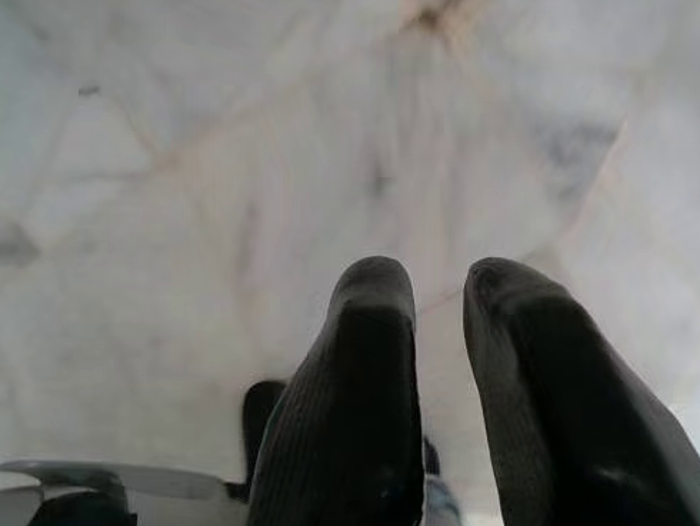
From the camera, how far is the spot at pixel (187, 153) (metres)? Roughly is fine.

0.74 m

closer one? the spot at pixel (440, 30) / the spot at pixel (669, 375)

the spot at pixel (669, 375)

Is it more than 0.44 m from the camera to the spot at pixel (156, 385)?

yes

